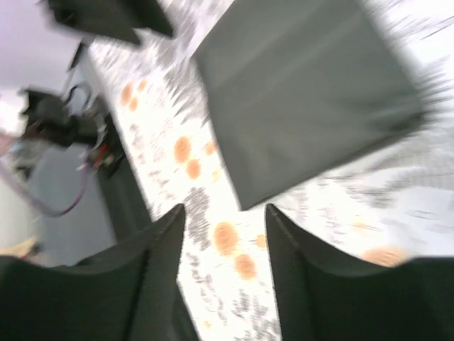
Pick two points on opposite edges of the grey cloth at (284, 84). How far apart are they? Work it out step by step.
True span ≈ 20.5 cm
Opposite edges: (211, 118), (382, 40)
Apparent span = √((382 − 211)² + (118 − 40)²) = 188 px
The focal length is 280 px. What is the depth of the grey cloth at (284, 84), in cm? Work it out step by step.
Distance = focal length × true span ÷ apparent span = 280 × 20.5 ÷ 188 = 30.5 cm
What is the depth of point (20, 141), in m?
0.468
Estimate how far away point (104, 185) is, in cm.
56.2
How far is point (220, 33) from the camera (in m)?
0.371
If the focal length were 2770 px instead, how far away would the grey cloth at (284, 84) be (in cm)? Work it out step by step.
Distance = focal length × true span ÷ apparent span = 2770 × 20.5 ÷ 188 = 302.0 cm
